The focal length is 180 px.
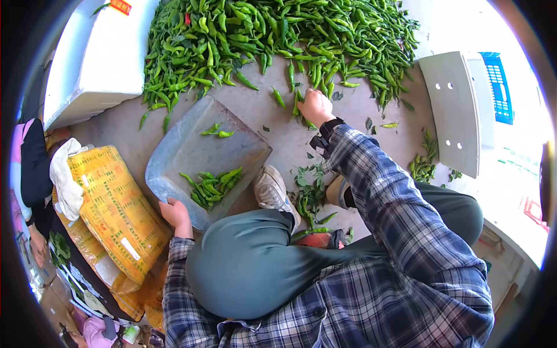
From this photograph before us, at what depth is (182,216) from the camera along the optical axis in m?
0.406

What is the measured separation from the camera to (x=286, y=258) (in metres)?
0.219

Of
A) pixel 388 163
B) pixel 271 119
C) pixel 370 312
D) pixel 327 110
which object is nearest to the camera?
pixel 370 312

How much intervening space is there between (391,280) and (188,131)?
59.1cm

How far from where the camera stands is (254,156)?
54.4cm

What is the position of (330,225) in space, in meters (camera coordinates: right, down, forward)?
(0.185, 0.166, 0.647)

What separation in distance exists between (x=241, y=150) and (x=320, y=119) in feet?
0.864

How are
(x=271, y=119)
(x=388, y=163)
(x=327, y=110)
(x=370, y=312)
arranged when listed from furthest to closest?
(x=271, y=119), (x=327, y=110), (x=388, y=163), (x=370, y=312)

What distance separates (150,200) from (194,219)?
0.814 feet

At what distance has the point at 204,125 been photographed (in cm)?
48.4

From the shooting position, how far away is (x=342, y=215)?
647 mm

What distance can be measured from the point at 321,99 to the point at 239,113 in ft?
0.799

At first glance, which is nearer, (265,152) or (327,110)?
(327,110)

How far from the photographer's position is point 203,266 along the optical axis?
0.159 meters

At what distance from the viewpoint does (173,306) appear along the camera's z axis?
0.217m

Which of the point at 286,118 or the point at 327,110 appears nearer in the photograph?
the point at 327,110

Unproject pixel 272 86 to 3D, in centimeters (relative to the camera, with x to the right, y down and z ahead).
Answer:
(-2.8, -27.7, 46.6)

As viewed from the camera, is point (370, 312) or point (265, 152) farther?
point (265, 152)

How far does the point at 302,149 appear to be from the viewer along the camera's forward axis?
21.66 inches

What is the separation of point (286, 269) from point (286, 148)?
0.398 meters

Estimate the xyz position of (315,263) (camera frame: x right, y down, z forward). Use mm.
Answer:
(58, 142, 281)

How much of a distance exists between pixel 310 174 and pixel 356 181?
289 mm

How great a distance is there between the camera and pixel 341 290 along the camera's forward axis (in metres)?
0.187
